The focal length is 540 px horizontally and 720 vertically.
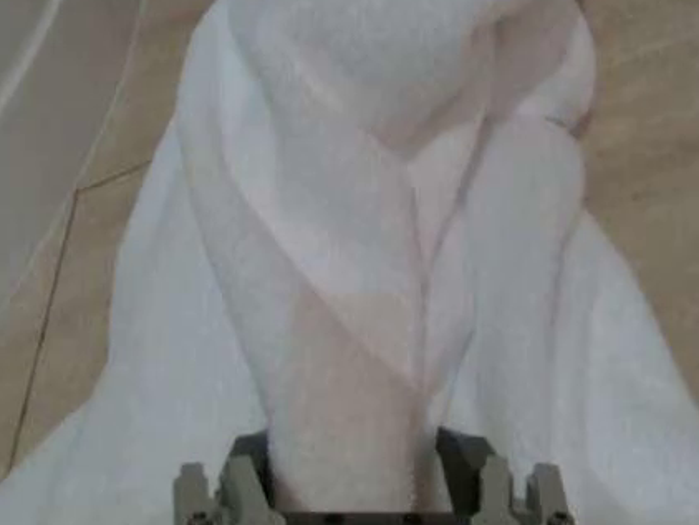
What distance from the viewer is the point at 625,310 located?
0.246 m

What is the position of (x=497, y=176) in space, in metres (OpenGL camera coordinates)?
(0.076, 0.033, -0.280)

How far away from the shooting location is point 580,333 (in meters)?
0.241

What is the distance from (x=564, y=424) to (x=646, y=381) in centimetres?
4.0

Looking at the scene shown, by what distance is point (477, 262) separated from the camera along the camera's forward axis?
0.260 m

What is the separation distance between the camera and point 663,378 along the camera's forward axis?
229 mm

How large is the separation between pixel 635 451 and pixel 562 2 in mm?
177

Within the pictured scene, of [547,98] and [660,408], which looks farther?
[547,98]

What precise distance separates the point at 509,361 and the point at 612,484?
5.2 cm

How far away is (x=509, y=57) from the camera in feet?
0.941

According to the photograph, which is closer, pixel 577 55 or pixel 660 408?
pixel 660 408

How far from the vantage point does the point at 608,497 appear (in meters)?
0.209

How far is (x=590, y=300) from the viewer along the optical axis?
0.250 metres

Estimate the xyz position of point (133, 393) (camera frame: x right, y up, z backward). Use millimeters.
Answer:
(-105, -48, -255)

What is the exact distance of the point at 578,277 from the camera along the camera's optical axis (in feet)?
0.837

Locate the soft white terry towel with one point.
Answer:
[378,199]

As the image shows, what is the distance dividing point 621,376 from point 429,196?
0.338 feet
